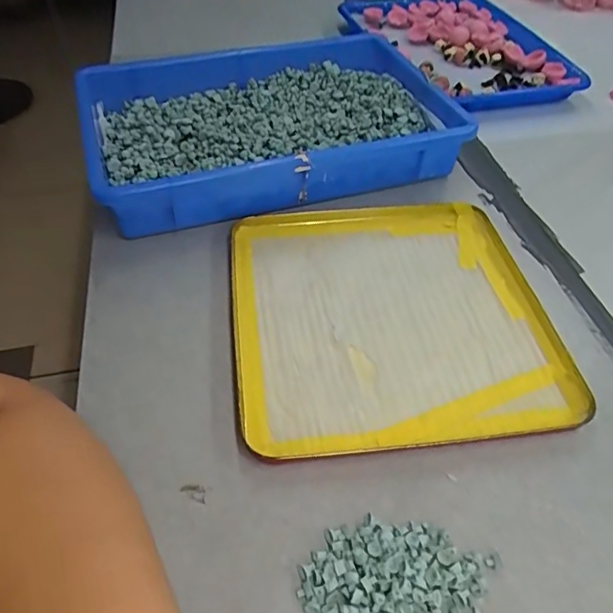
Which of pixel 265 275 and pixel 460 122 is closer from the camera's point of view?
pixel 265 275

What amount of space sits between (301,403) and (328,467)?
1.81 inches

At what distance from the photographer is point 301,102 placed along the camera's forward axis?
23.71 inches

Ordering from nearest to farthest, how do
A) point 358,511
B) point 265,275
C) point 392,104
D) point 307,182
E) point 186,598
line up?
point 186,598, point 358,511, point 265,275, point 307,182, point 392,104

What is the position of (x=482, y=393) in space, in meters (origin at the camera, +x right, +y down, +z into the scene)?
(0.125, 0.062, 0.367)

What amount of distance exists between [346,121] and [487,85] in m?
0.24

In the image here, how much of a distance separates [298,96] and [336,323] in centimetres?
33.2

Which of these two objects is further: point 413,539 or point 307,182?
point 307,182

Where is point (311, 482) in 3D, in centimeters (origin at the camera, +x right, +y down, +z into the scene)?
(0.3, 11.0, 32.3)

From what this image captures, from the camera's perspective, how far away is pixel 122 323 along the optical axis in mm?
403

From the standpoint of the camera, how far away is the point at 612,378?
0.38 m

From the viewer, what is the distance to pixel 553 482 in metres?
0.32

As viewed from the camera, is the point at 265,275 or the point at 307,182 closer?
the point at 265,275

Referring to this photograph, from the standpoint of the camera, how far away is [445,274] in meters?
0.45

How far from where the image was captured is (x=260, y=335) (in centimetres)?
39.0

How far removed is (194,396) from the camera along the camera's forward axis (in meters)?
0.36

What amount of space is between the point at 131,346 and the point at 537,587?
307mm

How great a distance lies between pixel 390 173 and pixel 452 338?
0.19 meters

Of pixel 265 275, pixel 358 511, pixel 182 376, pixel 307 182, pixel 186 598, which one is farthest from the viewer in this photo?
pixel 307 182

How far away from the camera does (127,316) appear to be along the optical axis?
408 mm

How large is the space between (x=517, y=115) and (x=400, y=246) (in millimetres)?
296

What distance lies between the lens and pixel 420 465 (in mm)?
329

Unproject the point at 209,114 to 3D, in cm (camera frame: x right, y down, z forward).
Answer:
(-10.8, -21.4, 57.0)
